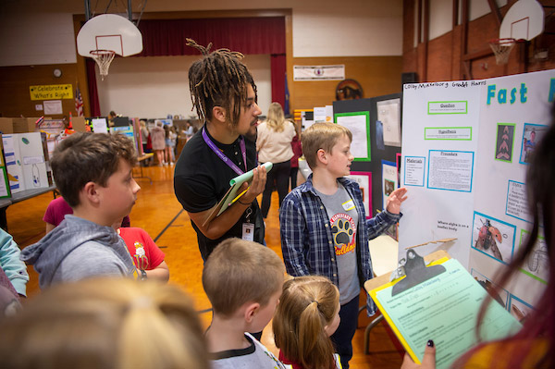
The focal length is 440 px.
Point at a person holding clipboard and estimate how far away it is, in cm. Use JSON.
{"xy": [220, 150], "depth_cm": 160.9}
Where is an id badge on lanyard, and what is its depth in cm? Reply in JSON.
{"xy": [248, 227], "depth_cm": 167.1}
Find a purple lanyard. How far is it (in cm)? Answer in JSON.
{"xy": [224, 155], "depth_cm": 160.7}
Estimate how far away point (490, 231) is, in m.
1.473
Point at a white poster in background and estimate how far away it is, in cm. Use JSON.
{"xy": [439, 176], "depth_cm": 163.6}
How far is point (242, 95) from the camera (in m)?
1.574
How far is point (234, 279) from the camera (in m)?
1.171
